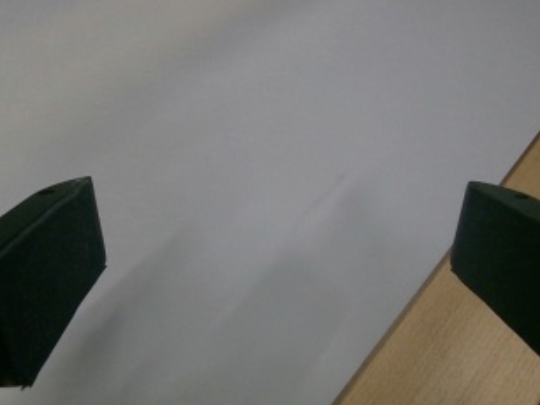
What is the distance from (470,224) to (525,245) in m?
0.016

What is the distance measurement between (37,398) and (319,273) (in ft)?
0.289

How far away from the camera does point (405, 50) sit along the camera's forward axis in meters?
0.185

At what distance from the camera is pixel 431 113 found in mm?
169

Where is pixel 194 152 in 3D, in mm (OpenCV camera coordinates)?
(-28, -19, 141)

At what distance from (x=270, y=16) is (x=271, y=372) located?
0.509 ft

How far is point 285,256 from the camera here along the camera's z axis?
0.419 feet

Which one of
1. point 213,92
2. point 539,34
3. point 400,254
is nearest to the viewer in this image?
point 400,254

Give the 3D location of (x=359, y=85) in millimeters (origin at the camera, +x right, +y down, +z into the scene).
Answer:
(39, -51, 170)

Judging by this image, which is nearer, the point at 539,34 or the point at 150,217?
the point at 150,217

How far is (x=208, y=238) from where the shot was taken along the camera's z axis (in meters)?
0.126

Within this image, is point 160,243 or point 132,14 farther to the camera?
point 132,14

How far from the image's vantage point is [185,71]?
159 millimetres

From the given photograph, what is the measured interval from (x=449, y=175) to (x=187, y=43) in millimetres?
123

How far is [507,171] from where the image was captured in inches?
6.32

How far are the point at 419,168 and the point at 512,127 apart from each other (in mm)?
54

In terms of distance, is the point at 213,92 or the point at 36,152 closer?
the point at 36,152

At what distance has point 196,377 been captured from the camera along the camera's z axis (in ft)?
0.350

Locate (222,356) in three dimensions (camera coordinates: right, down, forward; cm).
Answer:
(-1.4, 4.5, 11.0)

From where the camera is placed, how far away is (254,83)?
161 millimetres

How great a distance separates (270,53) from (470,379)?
148 mm

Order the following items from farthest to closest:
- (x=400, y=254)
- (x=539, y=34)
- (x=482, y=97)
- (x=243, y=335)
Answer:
(x=539, y=34) > (x=482, y=97) > (x=400, y=254) > (x=243, y=335)

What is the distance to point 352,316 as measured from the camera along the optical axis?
0.400 feet
